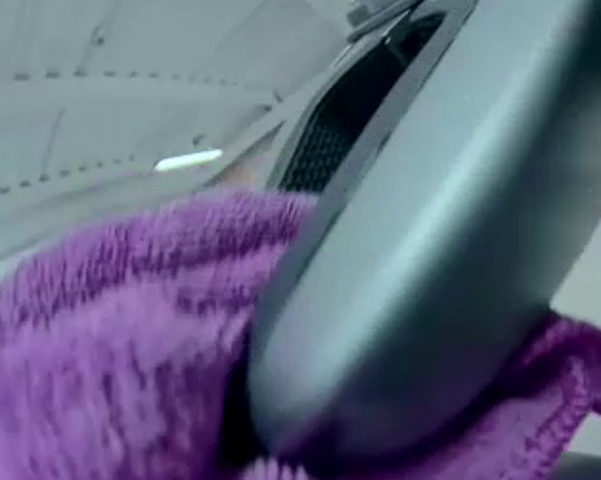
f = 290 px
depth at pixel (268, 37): 2.9 metres
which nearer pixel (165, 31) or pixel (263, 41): pixel (165, 31)
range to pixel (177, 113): 3.5 metres
